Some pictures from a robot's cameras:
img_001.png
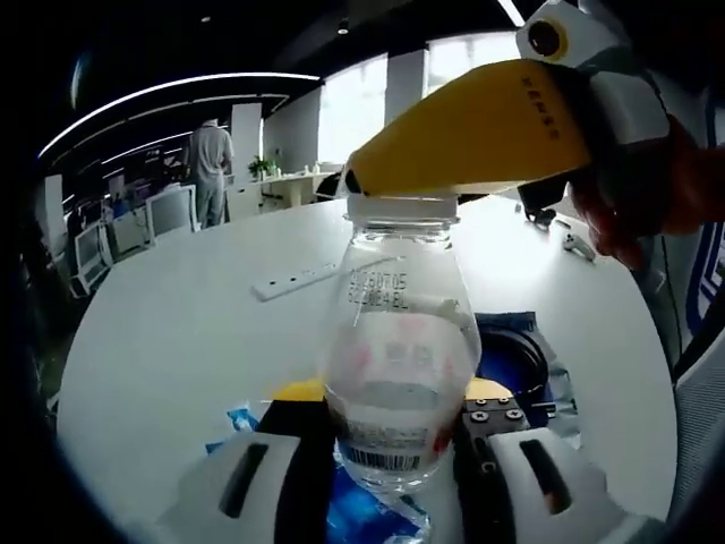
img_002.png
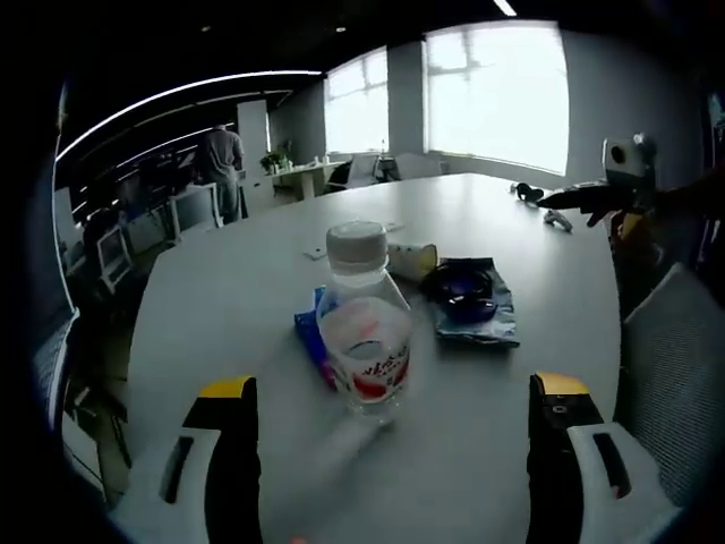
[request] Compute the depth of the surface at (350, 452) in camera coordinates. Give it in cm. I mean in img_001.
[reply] 8.2 centimetres.
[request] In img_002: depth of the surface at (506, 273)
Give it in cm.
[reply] 41.6 centimetres.
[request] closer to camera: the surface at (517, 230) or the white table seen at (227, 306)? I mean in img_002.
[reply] The white table seen at (227, 306).
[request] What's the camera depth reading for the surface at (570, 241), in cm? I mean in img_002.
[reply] 56.6 centimetres.
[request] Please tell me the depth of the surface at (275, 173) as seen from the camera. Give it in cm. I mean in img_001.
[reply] 292.4 centimetres.
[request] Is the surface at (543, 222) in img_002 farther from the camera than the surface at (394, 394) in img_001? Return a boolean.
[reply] True
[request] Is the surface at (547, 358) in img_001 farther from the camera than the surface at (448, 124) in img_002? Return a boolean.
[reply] False
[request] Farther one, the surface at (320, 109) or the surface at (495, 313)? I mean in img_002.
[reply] The surface at (320, 109).
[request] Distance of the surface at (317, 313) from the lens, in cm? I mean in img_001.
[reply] 28.5 centimetres.
